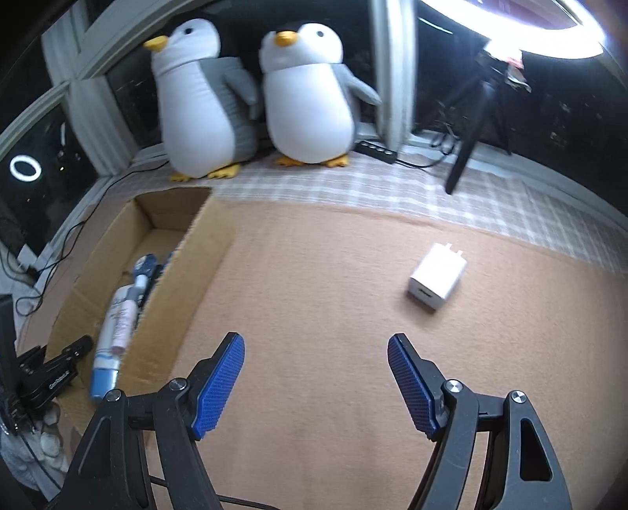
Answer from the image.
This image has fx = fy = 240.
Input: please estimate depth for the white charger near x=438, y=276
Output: 18.2 cm.
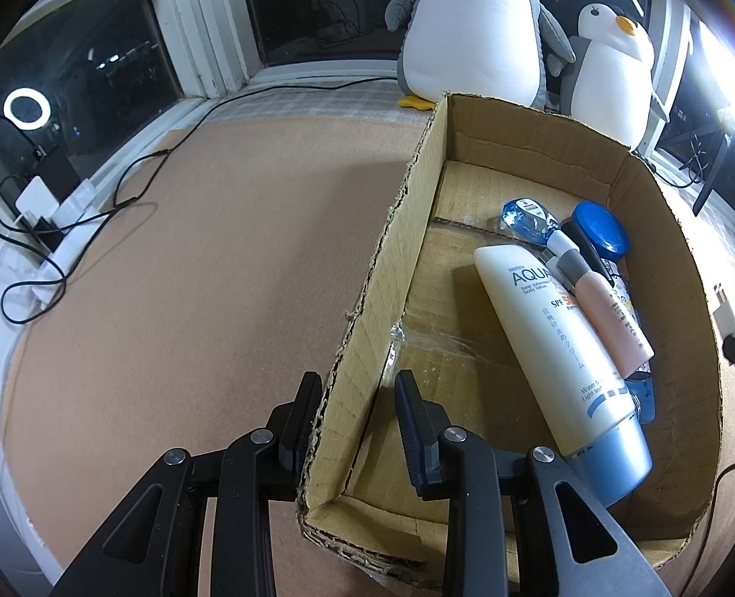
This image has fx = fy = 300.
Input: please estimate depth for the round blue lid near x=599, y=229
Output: 15.2 cm.
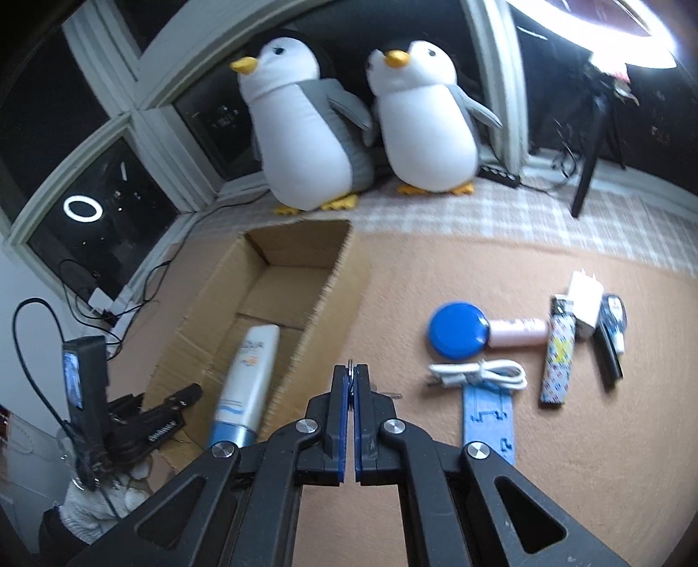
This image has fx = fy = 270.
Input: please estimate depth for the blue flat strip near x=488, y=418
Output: 16.5 cm.
